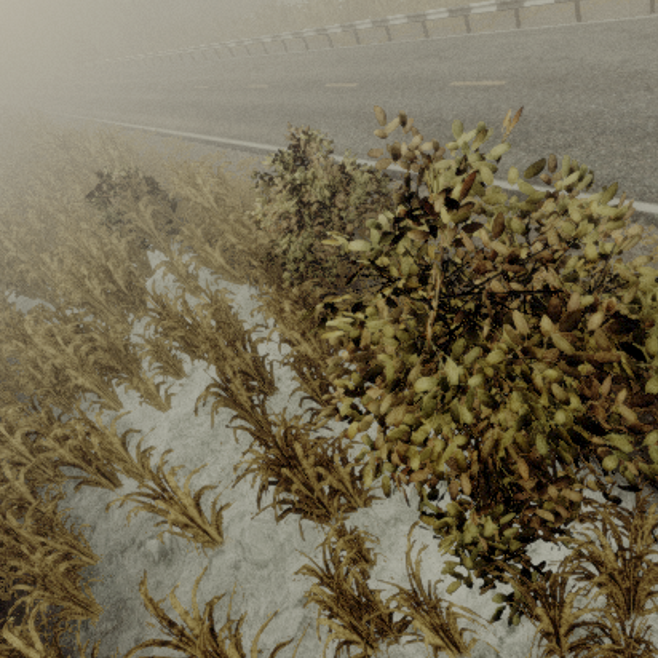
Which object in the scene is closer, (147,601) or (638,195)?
(147,601)

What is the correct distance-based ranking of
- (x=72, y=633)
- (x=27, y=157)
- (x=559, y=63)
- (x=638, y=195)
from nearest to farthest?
1. (x=72, y=633)
2. (x=638, y=195)
3. (x=559, y=63)
4. (x=27, y=157)

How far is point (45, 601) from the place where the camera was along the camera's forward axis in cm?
590

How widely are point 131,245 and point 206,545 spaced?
334 inches

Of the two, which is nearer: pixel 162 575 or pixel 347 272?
pixel 162 575

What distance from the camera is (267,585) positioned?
6038mm

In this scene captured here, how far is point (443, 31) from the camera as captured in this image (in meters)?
18.1

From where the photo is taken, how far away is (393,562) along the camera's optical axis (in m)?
5.61

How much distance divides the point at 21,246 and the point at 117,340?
6833 mm

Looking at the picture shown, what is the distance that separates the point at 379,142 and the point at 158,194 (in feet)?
20.2

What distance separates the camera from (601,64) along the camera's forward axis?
34.9 feet

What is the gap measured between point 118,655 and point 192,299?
281 inches

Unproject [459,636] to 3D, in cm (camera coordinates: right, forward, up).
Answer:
(111, 423, -258)

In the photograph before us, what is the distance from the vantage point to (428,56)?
15736 millimetres

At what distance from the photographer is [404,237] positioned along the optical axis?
152 inches

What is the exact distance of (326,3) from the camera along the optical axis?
908 inches

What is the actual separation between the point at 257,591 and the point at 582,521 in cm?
369

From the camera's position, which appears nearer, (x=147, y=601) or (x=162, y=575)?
(x=147, y=601)

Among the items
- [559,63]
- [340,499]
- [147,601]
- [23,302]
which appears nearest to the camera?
[147,601]

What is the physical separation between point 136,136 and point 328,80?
1069 centimetres

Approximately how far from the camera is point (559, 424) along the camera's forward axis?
108 inches

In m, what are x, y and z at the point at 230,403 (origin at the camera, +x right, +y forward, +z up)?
(-1.25, 6.87, -0.97)
